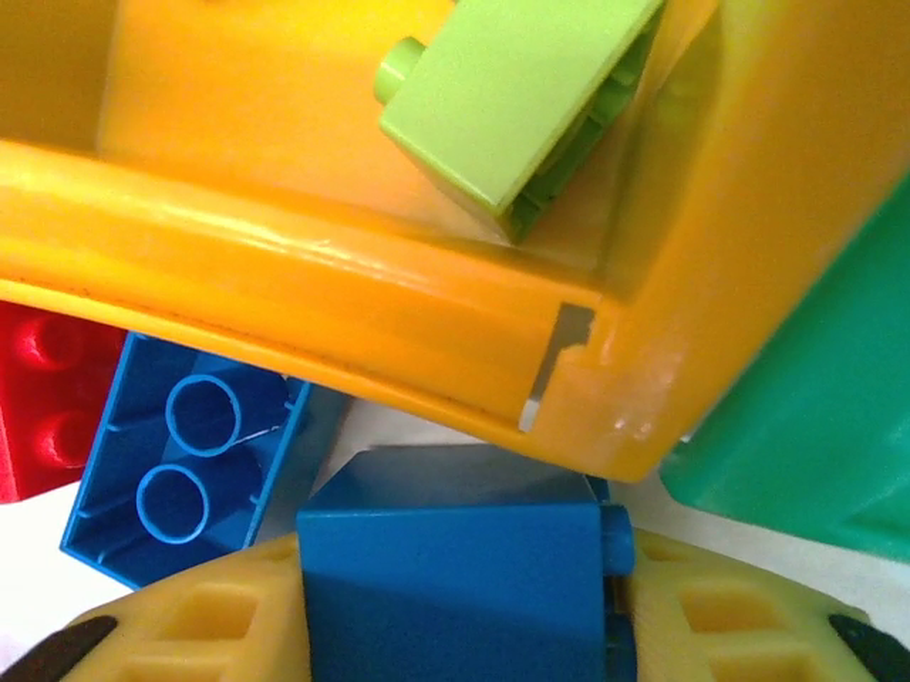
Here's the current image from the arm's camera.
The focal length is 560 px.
If the red brick at [43, 398] is pushed straight away from the lime brick at [505, 100], which way does the red brick at [43, 398] slide in the image, left or right?
left
Would turning the camera right reduce the error in centring the upturned blue brick at [178, 462]?
no
Tapping the red brick at [43, 398] on its right side as the camera sees it: will that move the red brick at [43, 398] away from the lime brick at [505, 100]?
yes
